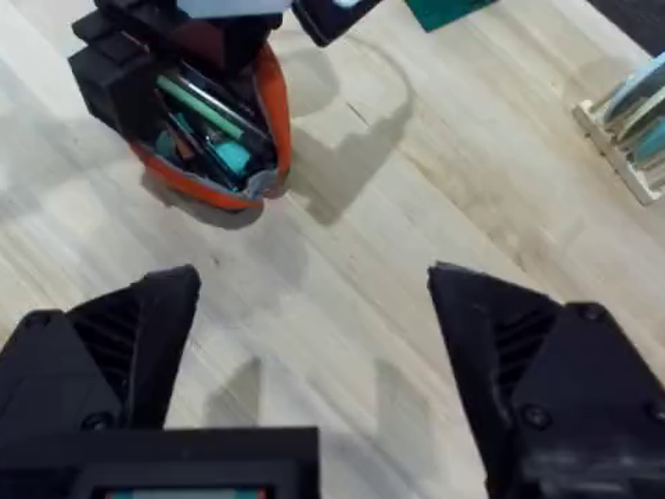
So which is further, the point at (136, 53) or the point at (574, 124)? That's the point at (574, 124).
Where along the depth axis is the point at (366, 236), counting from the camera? Close to 49.3 centimetres.
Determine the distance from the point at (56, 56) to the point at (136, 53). Approximately 24.4 centimetres.
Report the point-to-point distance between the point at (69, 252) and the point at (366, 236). approx 27.4 centimetres
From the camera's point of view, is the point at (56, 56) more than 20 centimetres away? yes
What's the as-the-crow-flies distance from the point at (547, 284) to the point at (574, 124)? Close to 18.6 centimetres.
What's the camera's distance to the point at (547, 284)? Roughly 50.7 centimetres from the viewpoint.
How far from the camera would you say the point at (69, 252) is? The point at (69, 252) sits about 44.9 centimetres away.
